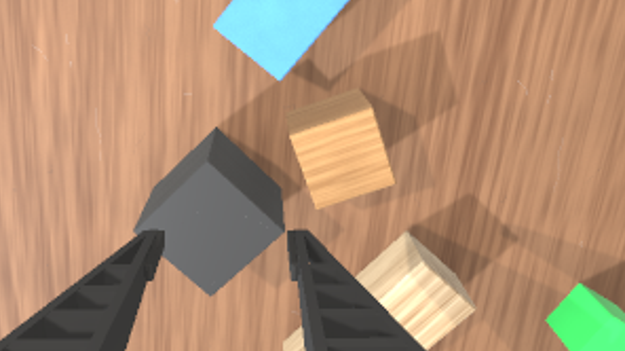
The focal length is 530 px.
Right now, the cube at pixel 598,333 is 277 mm from the gripper tips.
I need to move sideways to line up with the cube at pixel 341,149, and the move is 51 mm to the right.
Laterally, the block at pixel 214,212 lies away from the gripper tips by 13 mm to the left.
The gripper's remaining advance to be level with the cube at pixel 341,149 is 113 mm.
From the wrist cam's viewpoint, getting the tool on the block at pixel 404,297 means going down.
